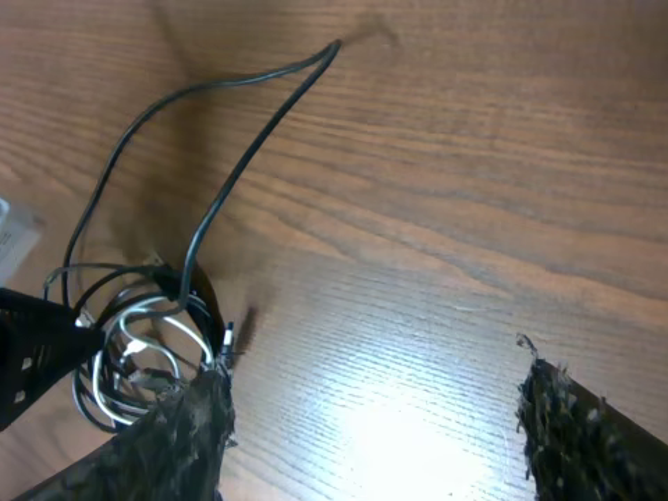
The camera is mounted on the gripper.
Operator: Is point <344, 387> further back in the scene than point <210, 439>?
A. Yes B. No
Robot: A
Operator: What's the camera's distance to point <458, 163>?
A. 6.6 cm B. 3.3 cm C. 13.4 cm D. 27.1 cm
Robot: D
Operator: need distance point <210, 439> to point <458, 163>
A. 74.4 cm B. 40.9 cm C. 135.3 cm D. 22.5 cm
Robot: D
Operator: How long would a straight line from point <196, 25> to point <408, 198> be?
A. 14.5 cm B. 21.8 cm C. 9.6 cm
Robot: B
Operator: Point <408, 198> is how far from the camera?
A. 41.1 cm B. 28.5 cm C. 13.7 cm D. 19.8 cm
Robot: B
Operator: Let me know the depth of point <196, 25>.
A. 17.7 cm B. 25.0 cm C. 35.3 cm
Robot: C
